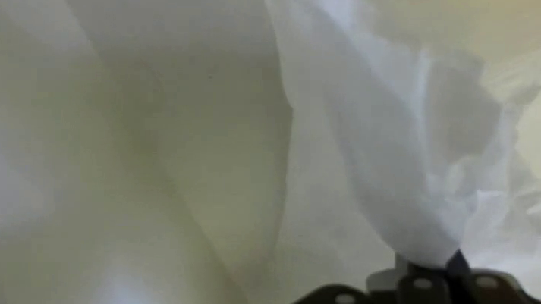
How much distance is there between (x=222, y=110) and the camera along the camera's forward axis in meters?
0.265

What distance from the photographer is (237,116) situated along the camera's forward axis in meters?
0.265

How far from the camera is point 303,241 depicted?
0.274m

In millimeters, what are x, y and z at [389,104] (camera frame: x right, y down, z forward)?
(30, -12, 137)

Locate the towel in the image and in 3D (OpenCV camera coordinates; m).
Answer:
(360, 131), at (0.023, -0.005, 0.143)

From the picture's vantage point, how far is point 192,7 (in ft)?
0.831

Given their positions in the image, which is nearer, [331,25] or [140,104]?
[331,25]

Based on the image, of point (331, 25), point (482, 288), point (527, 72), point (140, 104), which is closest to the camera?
point (482, 288)

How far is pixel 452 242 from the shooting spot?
13.6 centimetres

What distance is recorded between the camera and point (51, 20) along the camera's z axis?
0.243m

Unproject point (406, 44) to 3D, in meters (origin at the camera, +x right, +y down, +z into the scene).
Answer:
(0.034, -0.027, 0.139)

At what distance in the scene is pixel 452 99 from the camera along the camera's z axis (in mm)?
137

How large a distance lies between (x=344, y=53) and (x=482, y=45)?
119 mm

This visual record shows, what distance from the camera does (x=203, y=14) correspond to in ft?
0.830

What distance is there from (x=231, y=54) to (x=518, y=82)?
0.417 feet

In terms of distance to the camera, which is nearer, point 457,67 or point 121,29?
point 457,67

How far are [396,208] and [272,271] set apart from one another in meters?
0.156

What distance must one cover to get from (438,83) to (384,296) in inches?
2.13
